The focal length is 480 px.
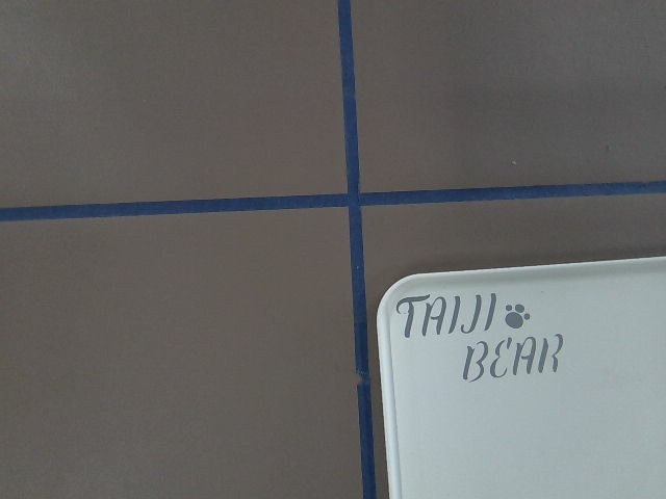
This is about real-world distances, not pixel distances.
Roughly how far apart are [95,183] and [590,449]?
429 mm

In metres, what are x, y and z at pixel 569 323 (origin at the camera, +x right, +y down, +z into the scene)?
(0.185, 0.056, 0.379)

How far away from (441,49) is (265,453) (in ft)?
1.11

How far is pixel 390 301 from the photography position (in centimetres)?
36.5

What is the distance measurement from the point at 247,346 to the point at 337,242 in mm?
104

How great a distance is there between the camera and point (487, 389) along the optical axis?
1.221 feet

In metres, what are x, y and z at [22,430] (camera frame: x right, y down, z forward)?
(-0.226, 0.130, 0.350)

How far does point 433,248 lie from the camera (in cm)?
37.5

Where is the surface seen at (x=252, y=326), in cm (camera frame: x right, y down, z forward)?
(-6.1, 5.6, 36.4)

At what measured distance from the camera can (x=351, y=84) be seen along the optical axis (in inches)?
14.74

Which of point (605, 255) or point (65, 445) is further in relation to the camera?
point (605, 255)

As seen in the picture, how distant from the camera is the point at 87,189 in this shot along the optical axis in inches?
14.11

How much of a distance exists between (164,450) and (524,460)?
27.2cm

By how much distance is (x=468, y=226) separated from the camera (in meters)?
0.38

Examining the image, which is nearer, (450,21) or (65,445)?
(65,445)

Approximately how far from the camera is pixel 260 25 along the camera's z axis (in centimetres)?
37.1

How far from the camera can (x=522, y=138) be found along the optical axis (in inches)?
15.07

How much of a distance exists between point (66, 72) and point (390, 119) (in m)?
0.25

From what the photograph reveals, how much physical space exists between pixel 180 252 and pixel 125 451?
5.98 inches

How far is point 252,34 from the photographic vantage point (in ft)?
1.21
